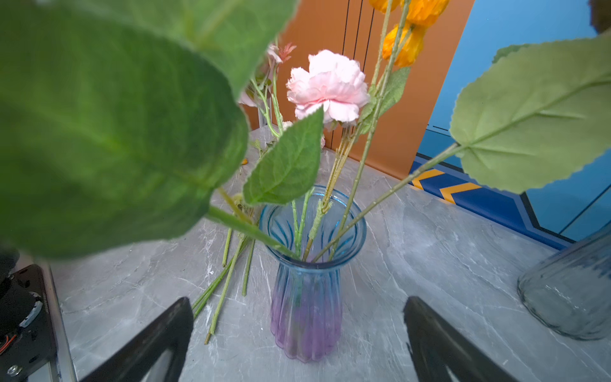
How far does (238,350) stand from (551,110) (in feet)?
1.296

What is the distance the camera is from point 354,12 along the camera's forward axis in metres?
0.556

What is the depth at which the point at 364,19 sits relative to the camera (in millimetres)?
545

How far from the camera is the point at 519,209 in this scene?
19.58 inches

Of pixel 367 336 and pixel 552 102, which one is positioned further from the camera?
pixel 367 336

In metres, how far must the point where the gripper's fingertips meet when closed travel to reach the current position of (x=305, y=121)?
0.077

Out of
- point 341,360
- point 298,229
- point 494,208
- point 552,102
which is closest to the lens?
point 552,102

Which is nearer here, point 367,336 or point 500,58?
point 500,58

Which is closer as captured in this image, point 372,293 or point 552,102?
point 552,102

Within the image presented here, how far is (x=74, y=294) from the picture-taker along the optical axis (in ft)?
1.200

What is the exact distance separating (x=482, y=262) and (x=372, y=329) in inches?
10.89

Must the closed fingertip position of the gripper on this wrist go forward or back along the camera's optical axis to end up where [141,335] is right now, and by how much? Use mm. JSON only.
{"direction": "back", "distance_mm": 22}

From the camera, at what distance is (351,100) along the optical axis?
0.191 m

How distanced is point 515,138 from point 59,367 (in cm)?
54.9

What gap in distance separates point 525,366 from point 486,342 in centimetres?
4.4

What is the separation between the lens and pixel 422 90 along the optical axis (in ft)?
1.728

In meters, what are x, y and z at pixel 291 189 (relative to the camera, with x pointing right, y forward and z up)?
(-0.003, 0.099, -0.002)

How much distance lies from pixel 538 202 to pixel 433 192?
0.201 metres

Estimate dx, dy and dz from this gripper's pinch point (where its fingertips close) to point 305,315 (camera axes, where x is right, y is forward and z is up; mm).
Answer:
(10, 148, -88)

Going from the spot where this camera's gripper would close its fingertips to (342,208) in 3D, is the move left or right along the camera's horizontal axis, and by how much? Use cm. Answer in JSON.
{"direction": "right", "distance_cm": 4.8}

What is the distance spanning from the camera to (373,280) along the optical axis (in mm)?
395

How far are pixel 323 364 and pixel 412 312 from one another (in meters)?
0.283

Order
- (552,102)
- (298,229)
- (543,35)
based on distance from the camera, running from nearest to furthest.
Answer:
(552,102), (298,229), (543,35)

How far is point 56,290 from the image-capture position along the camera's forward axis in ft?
1.219

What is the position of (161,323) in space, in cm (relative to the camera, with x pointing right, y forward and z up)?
(-4.9, 7.7, -4.7)

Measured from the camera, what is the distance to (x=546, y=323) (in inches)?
13.46

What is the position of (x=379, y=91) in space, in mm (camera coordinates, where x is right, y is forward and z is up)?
(75, 197, 80)
